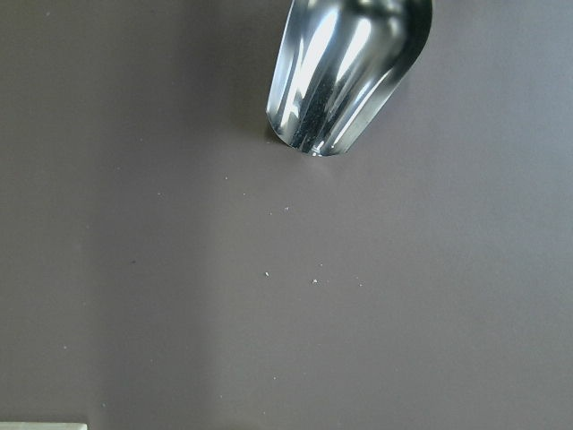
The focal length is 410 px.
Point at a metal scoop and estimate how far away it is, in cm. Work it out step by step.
Position in the image: (346, 53)
Edges: (279, 56), (398, 83)
Size in pixels = √((398 - 279)² + (83 - 56)²) = 122 px
True size ≈ 8.9 cm
Distance from the camera = focal length × true size / size in pixels = 410 × 8.9 / 122 = 29.9 cm
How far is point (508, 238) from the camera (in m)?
0.346
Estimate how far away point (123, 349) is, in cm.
33.9
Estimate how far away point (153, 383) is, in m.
0.343
